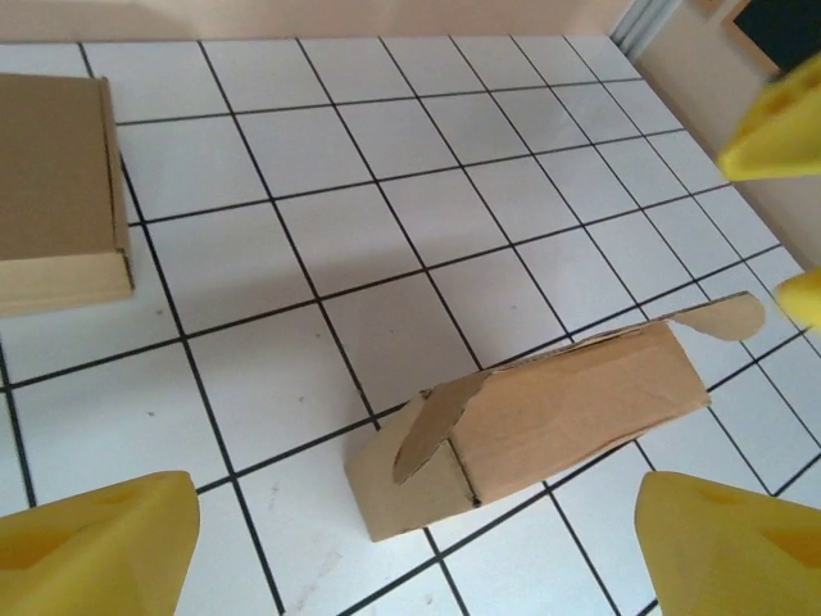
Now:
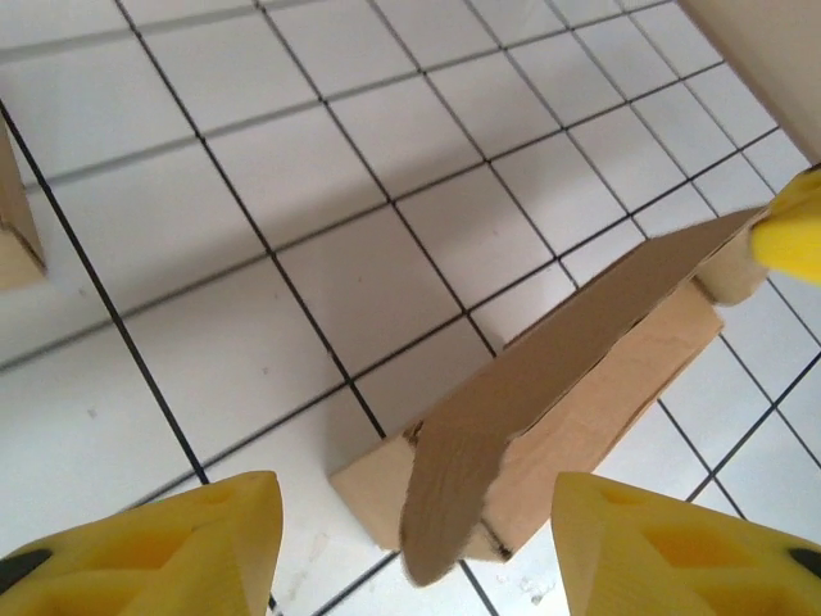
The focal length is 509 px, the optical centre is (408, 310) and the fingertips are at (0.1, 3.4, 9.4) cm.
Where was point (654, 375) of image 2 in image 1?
[636, 418]
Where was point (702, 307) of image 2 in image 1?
[686, 374]
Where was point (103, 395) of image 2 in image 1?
[162, 401]
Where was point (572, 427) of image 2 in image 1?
[555, 430]
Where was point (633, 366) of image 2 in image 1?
[614, 401]
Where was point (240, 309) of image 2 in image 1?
[286, 344]
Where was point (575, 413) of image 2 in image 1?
[559, 420]
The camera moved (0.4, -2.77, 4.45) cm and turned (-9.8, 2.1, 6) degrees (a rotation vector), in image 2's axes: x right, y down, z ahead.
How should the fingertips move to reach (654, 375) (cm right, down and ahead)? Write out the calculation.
Match in image 1: (636, 418)
Lens distortion: small
Corrected for the turn = (636, 418) rotated by (9.8, -2.1, -6) degrees = (615, 306)
Disparity in y = 306 - 375 = -69 px
Pixels from centre = 306 - 310 = -4 px
Depth = (focal length · move down - pixels from centre · move ahead) / disparity = (509 · (-2.77) - (-4) · 4.45) / (-69) = (-1409.93 - (-17.8)) / (-69) = -1392.13 / (-69) = 20.2 cm
Right of the camera = (x - centre x) · depth / focal length = (654 - 408) · 20.2 / 509 = 9.8 cm
Down from the camera = (y - centre y) · depth / focal length = (375 - 310) · 20.2 / 509 = 2.6 cm
Offset = (right, down, depth) - fingertips = (9.8, 2.6, 20.2) - (0.1, 3.4, 9.4) = (9.7, -0.8, 10.8) cm
Between the fingers? no
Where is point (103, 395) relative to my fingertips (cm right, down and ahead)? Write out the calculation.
Match in image 1: (162, 401)
Lens distortion: small
Corrected for the turn = (162, 401) rotated by (9.8, -2.1, -6) degrees = (150, 340)
Disparity in y = 340 - 395 = -55 px
Pixels from centre = 340 - 310 = 30 px
Depth = (focal length · move down - pixels from centre · move ahead) / disparity = (509 · (-2.77) - 30 · 4.45) / (-55) = (-1409.93 - 133.5) / (-55) = -1543.43 / (-55) = 28.1 cm
Right of the camera ≈ -17.1 cm
Down from the camera ≈ 4.7 cm
Offset = (right, down, depth) - fingertips = (-17.1, 4.7, 28.1) - (0.1, 3.4, 9.4) = (-17.2, 1.3, 18.7) cm
Between the fingers? no
